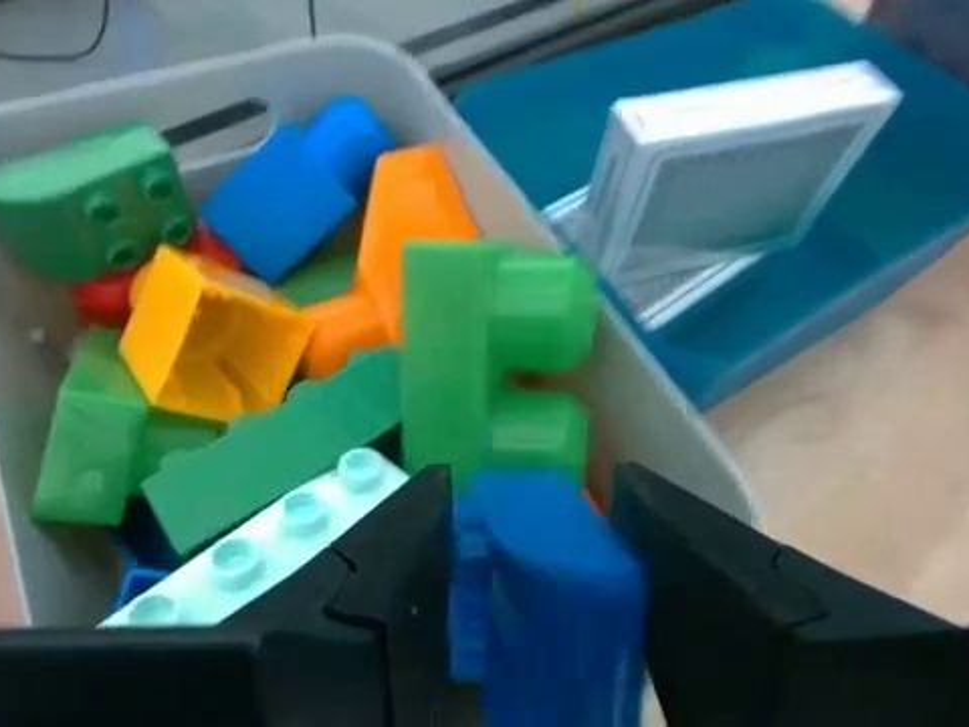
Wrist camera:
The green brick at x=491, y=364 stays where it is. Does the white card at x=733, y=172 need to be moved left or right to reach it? left
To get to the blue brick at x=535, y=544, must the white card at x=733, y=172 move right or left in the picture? left
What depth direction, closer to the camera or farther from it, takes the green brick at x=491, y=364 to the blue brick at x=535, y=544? closer
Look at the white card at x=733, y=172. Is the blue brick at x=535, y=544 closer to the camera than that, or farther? closer
